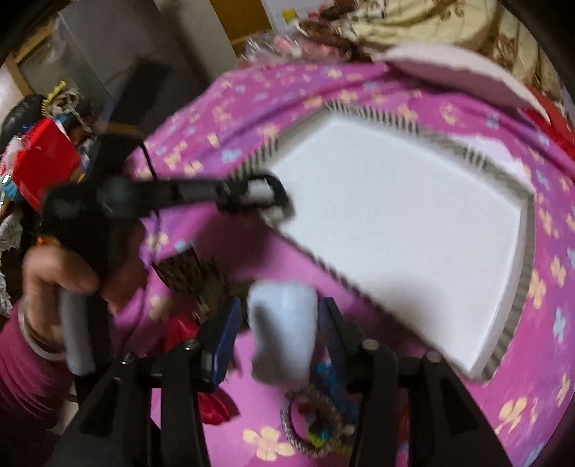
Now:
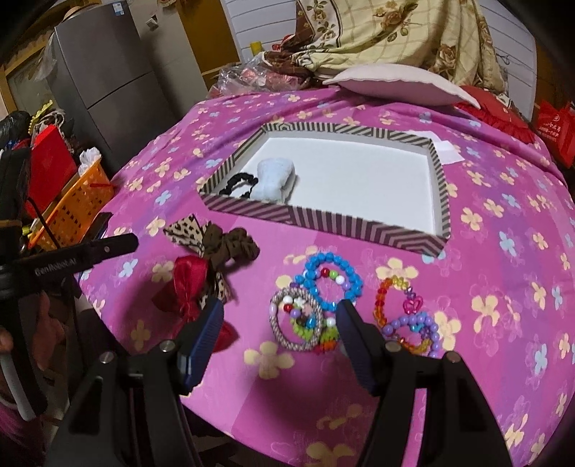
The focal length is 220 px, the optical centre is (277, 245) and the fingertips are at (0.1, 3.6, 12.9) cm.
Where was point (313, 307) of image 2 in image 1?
[332, 414]
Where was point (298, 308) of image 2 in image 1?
[315, 411]
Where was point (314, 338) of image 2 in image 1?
[326, 446]
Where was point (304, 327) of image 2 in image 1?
[317, 435]
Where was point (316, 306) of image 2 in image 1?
[334, 413]
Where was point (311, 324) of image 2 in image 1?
[326, 434]
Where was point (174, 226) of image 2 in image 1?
[169, 262]
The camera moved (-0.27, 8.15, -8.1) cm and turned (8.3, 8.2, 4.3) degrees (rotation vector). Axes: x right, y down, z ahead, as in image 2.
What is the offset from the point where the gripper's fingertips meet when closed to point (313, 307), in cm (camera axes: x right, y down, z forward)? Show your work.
Match in image 1: (332, 414)
Lens distortion: too large to triangulate
Depth ≈ 18.6 cm
Right of the camera ≈ 3.2 cm
Down from the camera ≈ 5.4 cm
Offset = (right, down, depth) - fingertips = (3.2, 5.4, 18.6) - (0.1, 3.6, 12.9) = (3.1, 1.8, 5.7) cm
Would closing now pinch that exact spot? no
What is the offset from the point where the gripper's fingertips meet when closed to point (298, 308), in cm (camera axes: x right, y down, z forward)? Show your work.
Match in image 1: (315, 411)
Lens distortion: too large to triangulate
Depth ≈ 19.8 cm
Right of the camera ≈ 2.0 cm
Down from the camera ≈ 5.8 cm
Offset = (right, down, depth) - fingertips = (2.0, 5.8, 19.8) - (0.1, 3.6, 12.9) = (1.9, 2.2, 6.9) cm
Would closing now pinch that exact spot? no
